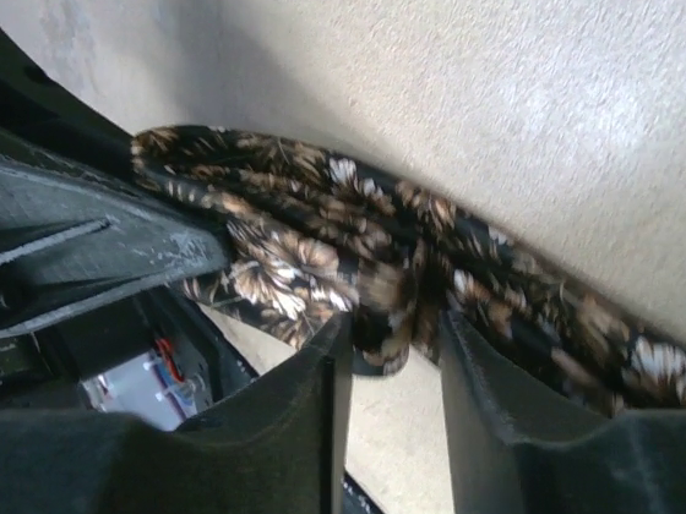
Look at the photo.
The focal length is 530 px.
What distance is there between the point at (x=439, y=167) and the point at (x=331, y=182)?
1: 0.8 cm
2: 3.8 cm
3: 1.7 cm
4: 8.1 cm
2
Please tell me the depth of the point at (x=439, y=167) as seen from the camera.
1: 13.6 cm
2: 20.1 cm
1
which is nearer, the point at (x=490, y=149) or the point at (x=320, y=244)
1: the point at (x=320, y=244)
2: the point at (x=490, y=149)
2
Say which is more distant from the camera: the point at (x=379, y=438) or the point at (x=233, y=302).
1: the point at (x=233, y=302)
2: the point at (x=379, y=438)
2
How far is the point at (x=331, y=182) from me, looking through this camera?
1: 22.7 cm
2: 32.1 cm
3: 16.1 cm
3
